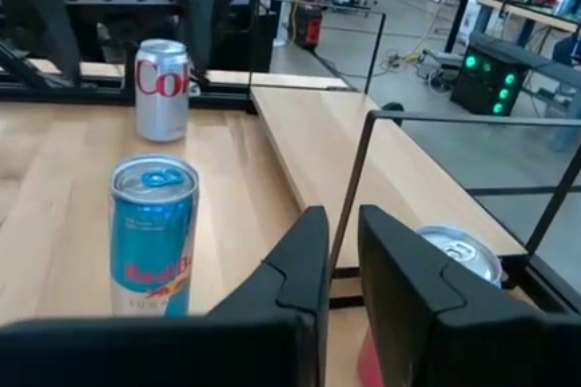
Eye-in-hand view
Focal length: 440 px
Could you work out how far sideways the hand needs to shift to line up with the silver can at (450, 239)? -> About 0.084 metres to the right, I think.
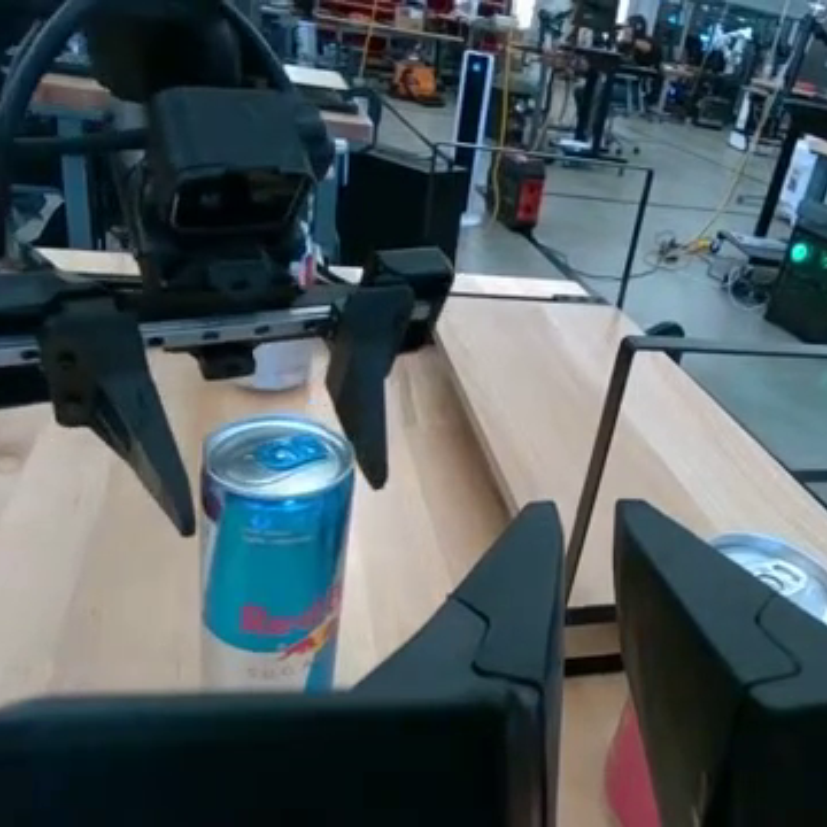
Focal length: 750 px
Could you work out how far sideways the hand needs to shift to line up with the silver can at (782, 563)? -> About 0.087 metres to the right, I think.
